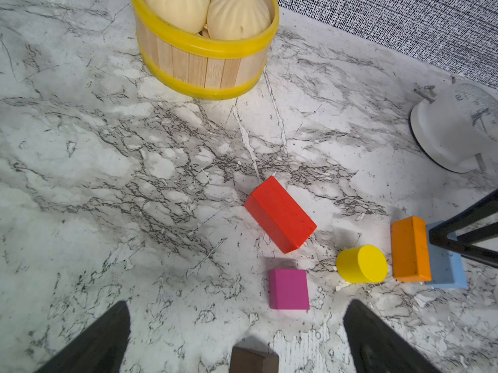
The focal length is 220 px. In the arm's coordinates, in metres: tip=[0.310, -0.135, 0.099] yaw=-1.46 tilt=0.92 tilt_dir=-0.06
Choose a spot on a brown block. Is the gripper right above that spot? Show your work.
Brown block: pixel (252, 361)
Spot straight below the gripper: (207, 307)
Offset right in the picture ≈ 0.033 m
Offset up in the picture ≈ -0.032 m
Picture right, in the arm's axes = (cos(yaw), sin(yaw)) = (cos(-1.46), sin(-1.46)) = (0.111, -0.994)
Picture up, in the arm's axes = (-sin(yaw), cos(yaw)) = (0.994, 0.111)
Move = offset right * picture right + offset up * picture up = 0.033 * (0.111, -0.994) + (-0.032) * (0.994, 0.111) = (-0.028, -0.036) m
Target = tip + move = (0.310, -0.135) + (-0.028, -0.036) = (0.282, -0.171) m
Length of the move = sqrt((-0.028)^2 + (-0.036)^2) = 0.046 m
Lined up (within 0.02 m)? 0.046 >= 0.02, so no
